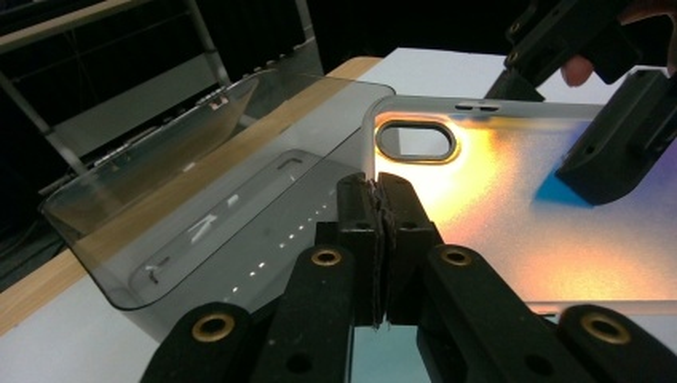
The spot at (612, 187) is how far from the spot at (366, 75)? In metres, please. Just the number.
0.472
Please identify which of the spot at (609, 64) and the spot at (612, 187) is nearest the camera.
spot at (612, 187)
The spot at (546, 50) vs the spot at (366, 75): is the first one nearer the camera? Yes or no?
yes
How far is the spot at (423, 139) from me, looking through this camera? In metres, please. Just the number.
0.373
